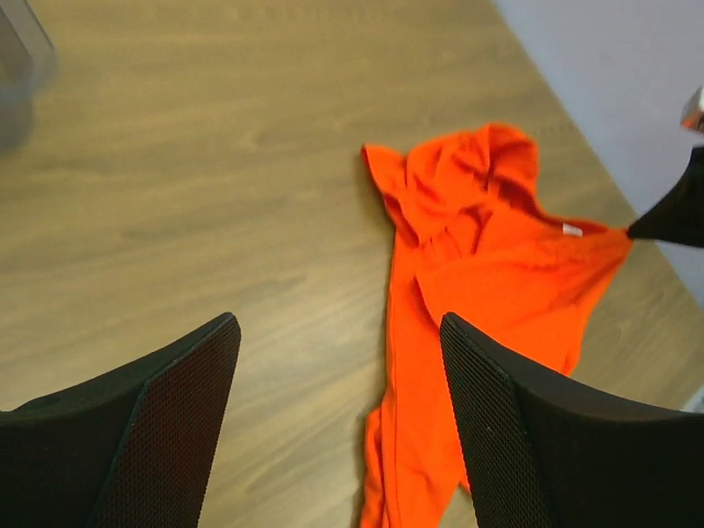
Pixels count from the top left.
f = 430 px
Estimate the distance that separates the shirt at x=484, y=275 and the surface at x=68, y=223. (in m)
Approximately 0.390 metres.
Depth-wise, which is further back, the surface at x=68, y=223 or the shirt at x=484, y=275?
That's the shirt at x=484, y=275.
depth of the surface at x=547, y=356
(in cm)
I'd say 45.0 centimetres.
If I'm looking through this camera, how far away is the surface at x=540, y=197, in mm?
Depth: 586 millimetres.
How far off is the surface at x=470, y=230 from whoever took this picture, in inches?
The surface at x=470, y=230 sits about 19.5 inches away.
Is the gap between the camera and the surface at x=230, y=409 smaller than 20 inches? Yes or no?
Yes
